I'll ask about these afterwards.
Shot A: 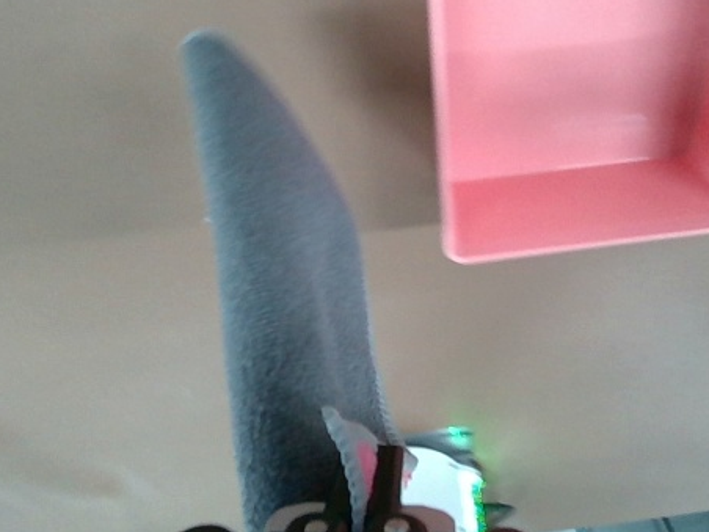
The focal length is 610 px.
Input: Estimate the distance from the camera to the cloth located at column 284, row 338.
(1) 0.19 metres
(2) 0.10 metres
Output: (1) 0.19 metres
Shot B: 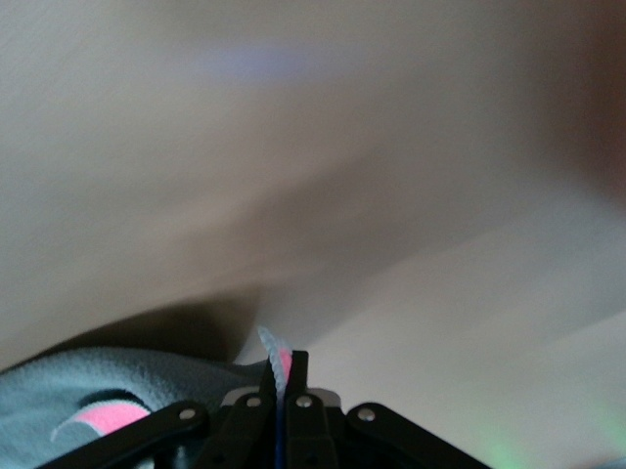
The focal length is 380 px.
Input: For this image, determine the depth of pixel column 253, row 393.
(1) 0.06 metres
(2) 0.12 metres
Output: (2) 0.12 metres
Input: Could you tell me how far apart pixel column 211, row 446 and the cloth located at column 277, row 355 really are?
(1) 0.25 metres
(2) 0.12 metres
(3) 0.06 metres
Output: (3) 0.06 metres
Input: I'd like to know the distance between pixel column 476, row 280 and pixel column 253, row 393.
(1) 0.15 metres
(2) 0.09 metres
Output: (1) 0.15 metres
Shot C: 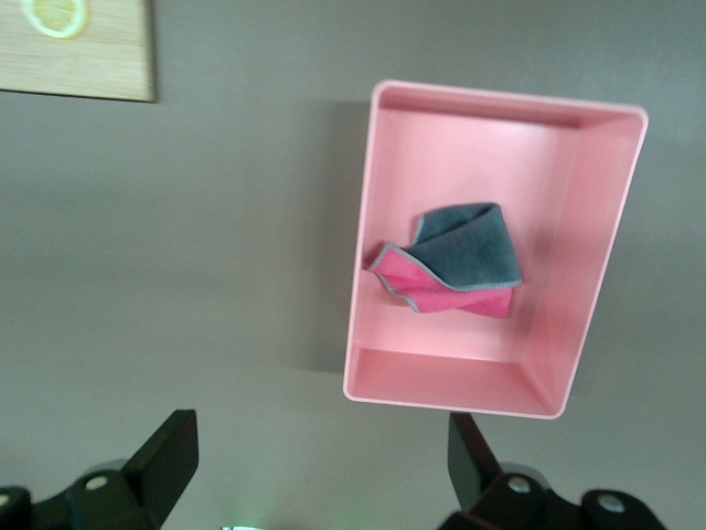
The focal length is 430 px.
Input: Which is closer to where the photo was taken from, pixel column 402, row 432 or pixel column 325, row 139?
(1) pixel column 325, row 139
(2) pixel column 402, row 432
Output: (1) pixel column 325, row 139
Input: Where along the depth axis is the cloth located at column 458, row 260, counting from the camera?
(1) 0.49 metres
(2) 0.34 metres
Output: (1) 0.49 metres
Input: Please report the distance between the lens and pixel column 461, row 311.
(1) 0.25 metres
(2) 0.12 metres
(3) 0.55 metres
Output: (3) 0.55 metres
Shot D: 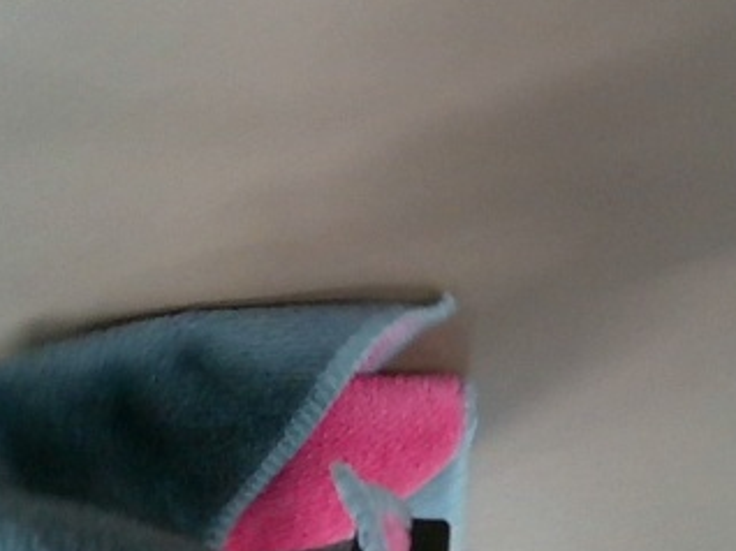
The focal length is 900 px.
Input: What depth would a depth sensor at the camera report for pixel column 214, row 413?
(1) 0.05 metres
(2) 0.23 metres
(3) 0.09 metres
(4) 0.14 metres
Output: (2) 0.23 metres
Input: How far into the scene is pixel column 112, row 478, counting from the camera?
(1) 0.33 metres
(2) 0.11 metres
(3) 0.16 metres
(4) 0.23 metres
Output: (4) 0.23 metres
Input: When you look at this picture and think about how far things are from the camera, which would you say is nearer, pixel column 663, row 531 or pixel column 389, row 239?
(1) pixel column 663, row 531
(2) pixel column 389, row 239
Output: (2) pixel column 389, row 239
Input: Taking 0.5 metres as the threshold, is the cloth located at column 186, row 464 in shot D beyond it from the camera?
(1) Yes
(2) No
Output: (2) No
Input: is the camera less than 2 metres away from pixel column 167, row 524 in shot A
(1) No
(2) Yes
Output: (2) Yes
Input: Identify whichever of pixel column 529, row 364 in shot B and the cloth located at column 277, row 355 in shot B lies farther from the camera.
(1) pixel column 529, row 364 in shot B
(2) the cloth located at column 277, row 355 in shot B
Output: (1) pixel column 529, row 364 in shot B
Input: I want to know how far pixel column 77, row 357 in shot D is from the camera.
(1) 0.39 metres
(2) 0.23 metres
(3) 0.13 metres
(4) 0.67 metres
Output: (2) 0.23 metres
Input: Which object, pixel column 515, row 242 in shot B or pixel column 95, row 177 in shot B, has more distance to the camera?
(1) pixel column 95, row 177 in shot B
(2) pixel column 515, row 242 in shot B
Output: (2) pixel column 515, row 242 in shot B
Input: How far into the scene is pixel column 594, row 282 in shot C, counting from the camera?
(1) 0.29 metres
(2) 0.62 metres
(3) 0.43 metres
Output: (3) 0.43 metres
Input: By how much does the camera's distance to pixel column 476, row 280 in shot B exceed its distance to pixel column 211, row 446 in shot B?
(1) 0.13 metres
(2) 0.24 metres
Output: (1) 0.13 metres
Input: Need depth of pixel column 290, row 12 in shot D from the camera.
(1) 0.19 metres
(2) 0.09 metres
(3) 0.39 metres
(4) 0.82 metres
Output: (1) 0.19 metres
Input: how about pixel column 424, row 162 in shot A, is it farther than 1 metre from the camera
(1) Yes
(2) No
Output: (2) No
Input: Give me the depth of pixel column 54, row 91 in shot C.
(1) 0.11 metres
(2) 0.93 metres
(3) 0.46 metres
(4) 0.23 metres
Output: (3) 0.46 metres
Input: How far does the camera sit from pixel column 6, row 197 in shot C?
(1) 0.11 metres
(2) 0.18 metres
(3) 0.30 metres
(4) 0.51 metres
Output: (4) 0.51 metres
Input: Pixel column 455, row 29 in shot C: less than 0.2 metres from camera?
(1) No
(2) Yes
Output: (1) No
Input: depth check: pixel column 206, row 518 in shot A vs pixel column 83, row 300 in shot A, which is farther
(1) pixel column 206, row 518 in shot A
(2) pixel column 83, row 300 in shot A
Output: (1) pixel column 206, row 518 in shot A
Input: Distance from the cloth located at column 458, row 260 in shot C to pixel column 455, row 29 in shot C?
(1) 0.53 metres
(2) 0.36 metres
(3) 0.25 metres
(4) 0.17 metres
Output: (3) 0.25 metres
